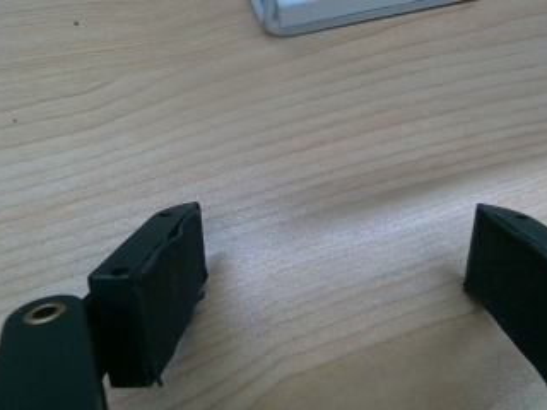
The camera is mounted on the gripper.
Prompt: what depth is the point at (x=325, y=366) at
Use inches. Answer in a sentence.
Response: It's 4 in away.

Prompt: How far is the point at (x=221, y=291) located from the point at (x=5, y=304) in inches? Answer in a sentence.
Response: It's about 2 in.

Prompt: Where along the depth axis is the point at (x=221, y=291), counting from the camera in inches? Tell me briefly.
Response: Around 4 in.

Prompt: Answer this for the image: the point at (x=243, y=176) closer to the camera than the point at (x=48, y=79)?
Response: yep

